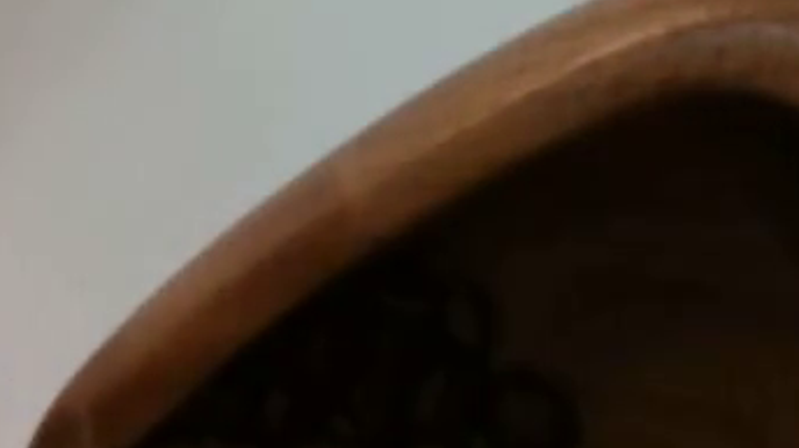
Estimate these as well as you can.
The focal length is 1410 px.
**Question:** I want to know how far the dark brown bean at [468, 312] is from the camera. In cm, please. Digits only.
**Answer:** 12.3

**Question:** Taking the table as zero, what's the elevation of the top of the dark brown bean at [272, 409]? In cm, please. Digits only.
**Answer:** 26.2

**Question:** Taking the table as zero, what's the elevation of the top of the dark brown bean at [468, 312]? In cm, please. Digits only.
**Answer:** 27.1

